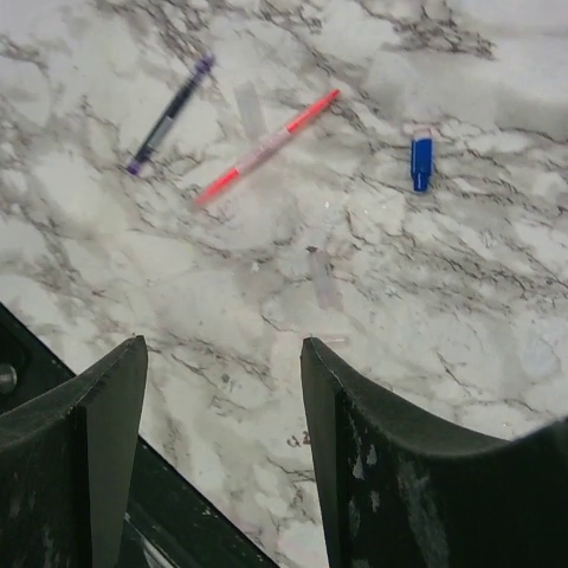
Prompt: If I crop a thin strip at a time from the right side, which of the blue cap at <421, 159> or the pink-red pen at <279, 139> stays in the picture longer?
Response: the pink-red pen

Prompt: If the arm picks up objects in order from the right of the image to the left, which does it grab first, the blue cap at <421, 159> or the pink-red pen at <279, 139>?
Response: the blue cap

